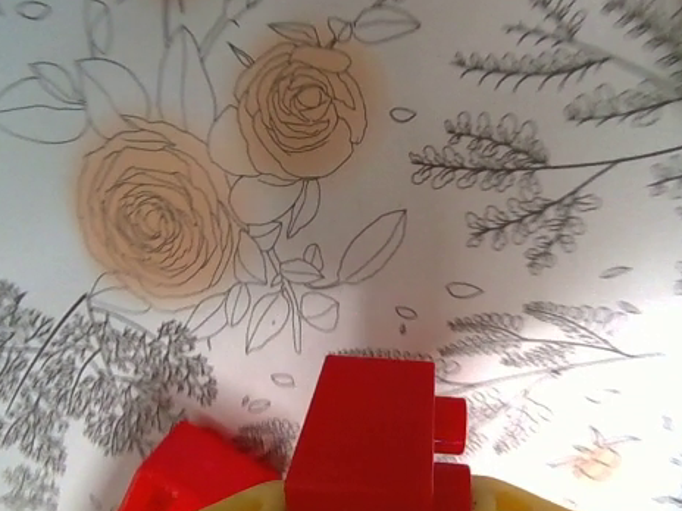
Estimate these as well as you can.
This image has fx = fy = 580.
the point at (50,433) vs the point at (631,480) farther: the point at (50,433)
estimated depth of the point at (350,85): 4.4 inches
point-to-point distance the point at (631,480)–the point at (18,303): 6.0 inches
